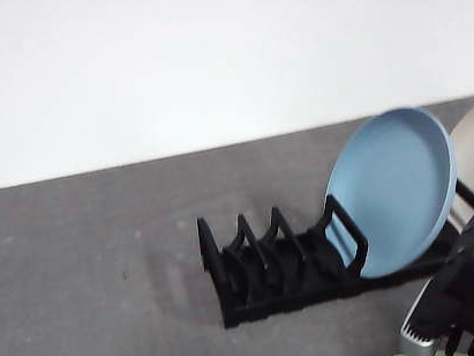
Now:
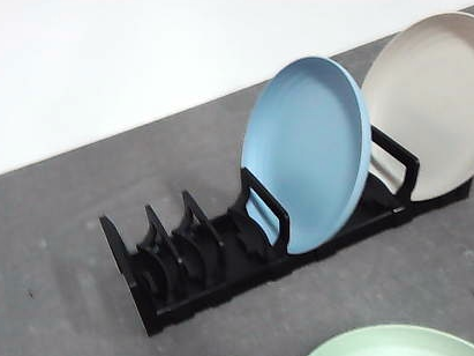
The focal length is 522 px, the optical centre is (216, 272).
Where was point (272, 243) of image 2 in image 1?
[347, 265]
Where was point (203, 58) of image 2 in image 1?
[300, 91]
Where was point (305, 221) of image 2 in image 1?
[379, 250]
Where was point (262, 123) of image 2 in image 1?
[353, 158]
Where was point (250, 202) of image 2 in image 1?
[329, 226]
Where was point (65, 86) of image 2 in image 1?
[175, 99]
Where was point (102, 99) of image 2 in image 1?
[203, 116]
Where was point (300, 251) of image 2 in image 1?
[372, 276]
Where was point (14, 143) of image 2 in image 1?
[121, 143]
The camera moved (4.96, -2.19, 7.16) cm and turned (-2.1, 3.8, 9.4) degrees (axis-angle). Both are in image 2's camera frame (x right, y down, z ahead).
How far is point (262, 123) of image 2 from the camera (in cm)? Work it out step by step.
In image 1: (353, 158)
Lens distortion: small
Without the rotation = (353, 158) rotated by (2.1, -3.8, -9.4) degrees = (296, 122)
Shift in x = 296 - 262 = 34 px
Pixels from centre = 296 - 216 = 80 px
Depth = (focal length · move right - pixels from centre · move ahead) / shift = (522 · 4.96 - 80 · 7.16) / 34 = (2589.12 - 572.8) / 34 = 2016.32 / 34 = 59.3 cm
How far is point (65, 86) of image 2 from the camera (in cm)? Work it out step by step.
In image 1: (175, 99)
Lens distortion: small
Without the rotation = (175, 99) rotated by (2.1, -3.8, -9.4) degrees = (109, 88)
Shift in x = 109 - 65 = 44 px
Pixels from centre = 109 - 216 = -107 px
Depth = (focal length · move right - pixels from centre · move ahead) / shift = (522 · 4.96 - (-107) · 7.16) / 44 = (2589.12 - (-766.12)) / 44 = 3355.24 / 44 = 76.3 cm
